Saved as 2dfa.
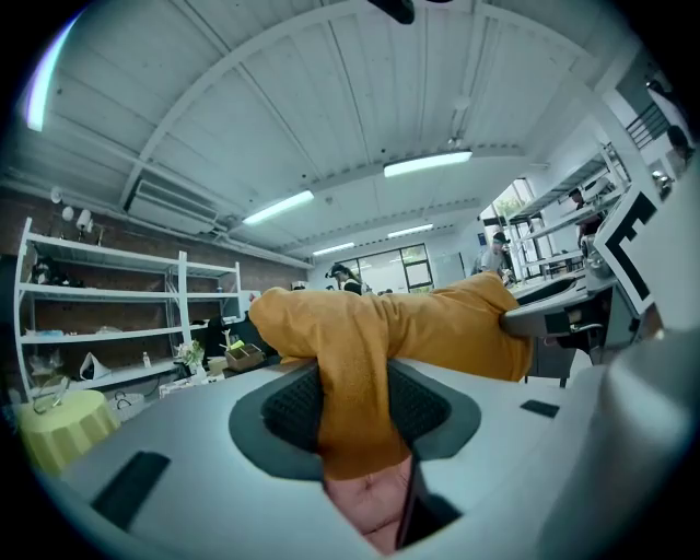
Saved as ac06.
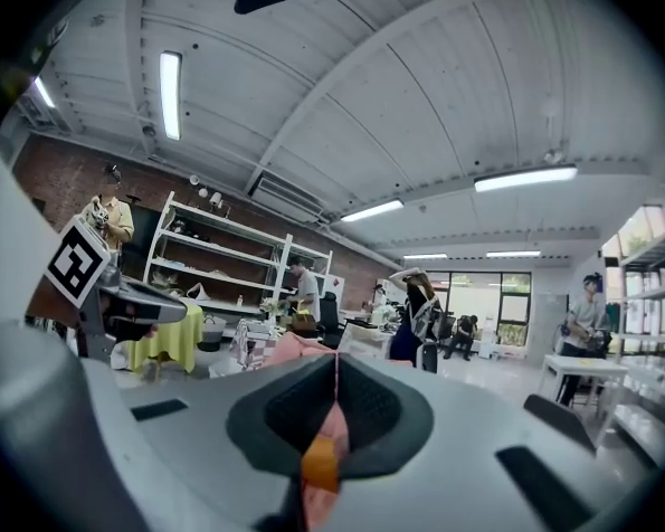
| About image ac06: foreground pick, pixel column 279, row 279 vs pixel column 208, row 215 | Pixel column 208, row 215. |
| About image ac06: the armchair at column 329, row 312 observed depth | 2.76 m. |
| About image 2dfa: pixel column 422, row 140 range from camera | 1.69 m. |
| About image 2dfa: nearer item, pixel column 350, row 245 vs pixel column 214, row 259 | Pixel column 214, row 259. |
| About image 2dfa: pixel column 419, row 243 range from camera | 4.76 m. |
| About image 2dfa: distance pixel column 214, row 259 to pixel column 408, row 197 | 4.01 m. |
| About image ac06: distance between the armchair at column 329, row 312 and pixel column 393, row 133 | 2.64 m. |
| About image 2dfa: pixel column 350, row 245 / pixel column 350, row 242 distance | 0.09 m. |
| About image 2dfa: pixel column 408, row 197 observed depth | 3.14 m. |
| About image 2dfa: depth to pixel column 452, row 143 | 1.39 m. |
